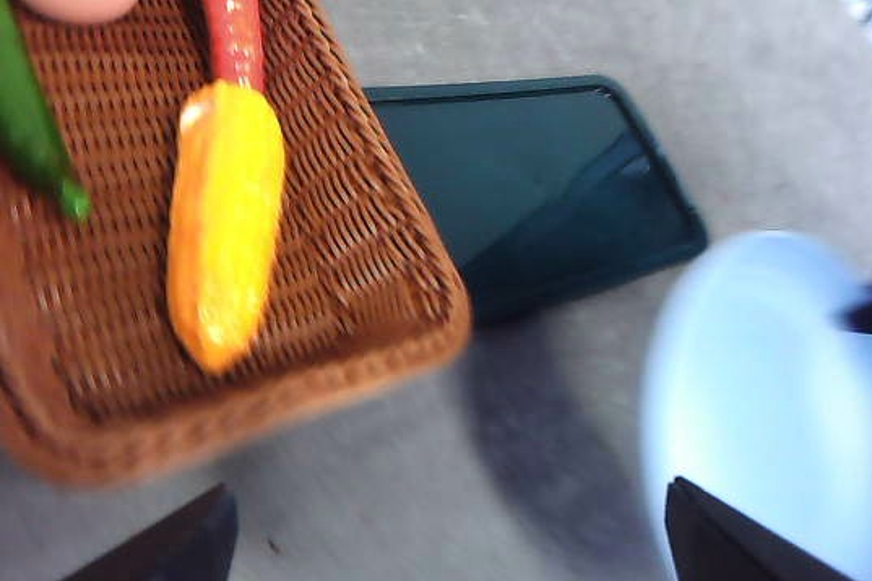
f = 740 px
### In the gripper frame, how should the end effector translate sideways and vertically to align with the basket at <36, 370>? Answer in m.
The gripper should go 0.153 m to the left and 0.040 m down.

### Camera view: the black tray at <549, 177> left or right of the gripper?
Right, judging by the image.

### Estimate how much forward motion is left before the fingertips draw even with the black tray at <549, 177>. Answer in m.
That'd be 0.404 m.

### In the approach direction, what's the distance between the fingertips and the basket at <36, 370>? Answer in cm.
Around 14.2 cm forward.

